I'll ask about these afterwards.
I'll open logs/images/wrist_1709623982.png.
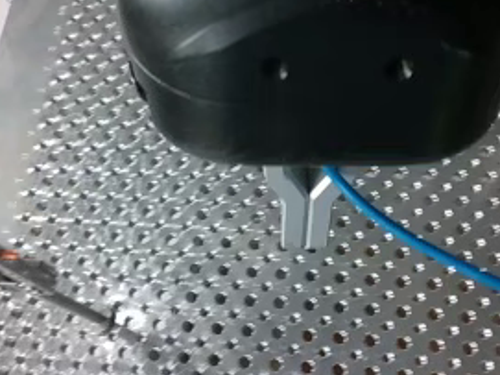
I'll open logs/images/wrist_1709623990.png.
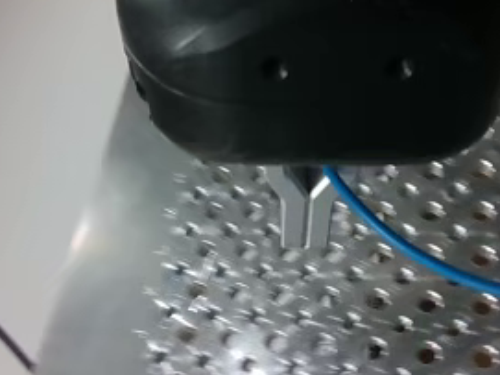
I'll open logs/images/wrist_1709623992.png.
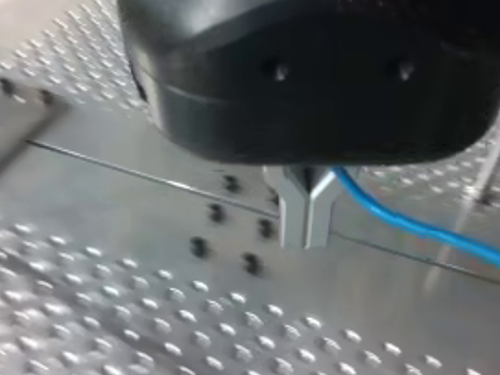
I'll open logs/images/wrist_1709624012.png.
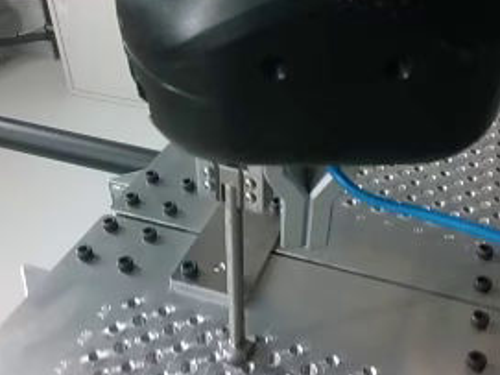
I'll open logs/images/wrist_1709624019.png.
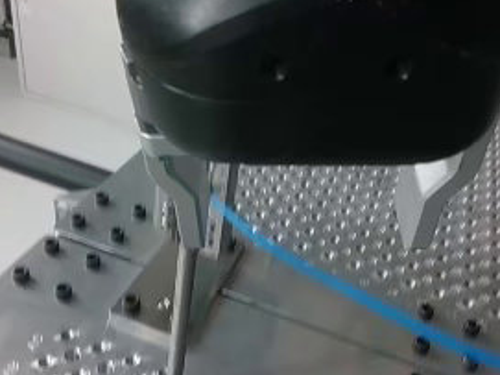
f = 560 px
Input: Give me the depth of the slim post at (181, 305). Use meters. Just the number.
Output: 0.253
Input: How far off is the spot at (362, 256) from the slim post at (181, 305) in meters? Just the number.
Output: 0.192
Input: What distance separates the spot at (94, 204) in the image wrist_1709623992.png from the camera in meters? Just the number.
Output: 0.325
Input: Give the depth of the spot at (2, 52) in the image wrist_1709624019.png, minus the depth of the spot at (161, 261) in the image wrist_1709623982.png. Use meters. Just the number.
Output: 1.747
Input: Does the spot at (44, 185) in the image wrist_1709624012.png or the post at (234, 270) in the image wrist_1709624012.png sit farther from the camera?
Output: spot at (44, 185) in the image wrist_1709624012.png
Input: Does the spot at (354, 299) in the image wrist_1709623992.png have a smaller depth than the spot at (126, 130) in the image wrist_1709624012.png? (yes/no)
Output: yes
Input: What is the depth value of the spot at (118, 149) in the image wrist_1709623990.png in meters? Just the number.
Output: 0.307
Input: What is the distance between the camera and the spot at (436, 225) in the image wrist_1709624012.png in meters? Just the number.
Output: 0.383
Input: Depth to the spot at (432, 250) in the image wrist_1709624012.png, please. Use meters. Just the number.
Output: 0.364
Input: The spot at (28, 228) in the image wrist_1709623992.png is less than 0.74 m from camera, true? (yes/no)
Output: yes
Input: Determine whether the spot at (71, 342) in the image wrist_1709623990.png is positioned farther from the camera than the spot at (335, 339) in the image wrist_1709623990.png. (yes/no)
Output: yes
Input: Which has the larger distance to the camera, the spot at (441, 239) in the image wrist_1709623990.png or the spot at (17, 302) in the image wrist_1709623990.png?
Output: spot at (17, 302) in the image wrist_1709623990.png
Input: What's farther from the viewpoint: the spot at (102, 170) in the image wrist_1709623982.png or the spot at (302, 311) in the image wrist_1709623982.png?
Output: spot at (102, 170) in the image wrist_1709623982.png
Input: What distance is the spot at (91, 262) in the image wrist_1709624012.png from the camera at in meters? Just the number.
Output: 0.358
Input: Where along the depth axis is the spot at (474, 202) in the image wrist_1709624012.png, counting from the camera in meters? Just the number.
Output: 0.404
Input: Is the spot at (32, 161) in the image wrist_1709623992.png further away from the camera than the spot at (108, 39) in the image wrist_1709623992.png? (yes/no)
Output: no
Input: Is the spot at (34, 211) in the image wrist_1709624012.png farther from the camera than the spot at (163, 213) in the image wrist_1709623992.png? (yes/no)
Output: yes
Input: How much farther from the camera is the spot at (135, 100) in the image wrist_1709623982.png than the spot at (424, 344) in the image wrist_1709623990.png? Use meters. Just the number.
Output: 0.233
